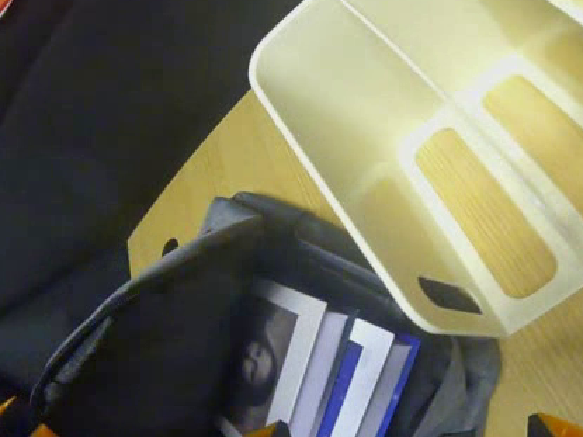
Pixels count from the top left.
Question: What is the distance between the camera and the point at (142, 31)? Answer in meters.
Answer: 0.484 meters

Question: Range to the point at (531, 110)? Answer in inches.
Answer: 12.0 inches

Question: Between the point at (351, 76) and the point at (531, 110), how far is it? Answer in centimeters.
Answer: 14.2 centimeters

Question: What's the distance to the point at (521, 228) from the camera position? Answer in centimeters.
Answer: 29.3 centimeters

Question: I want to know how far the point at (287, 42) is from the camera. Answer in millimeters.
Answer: 277 millimeters

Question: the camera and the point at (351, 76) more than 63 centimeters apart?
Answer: no

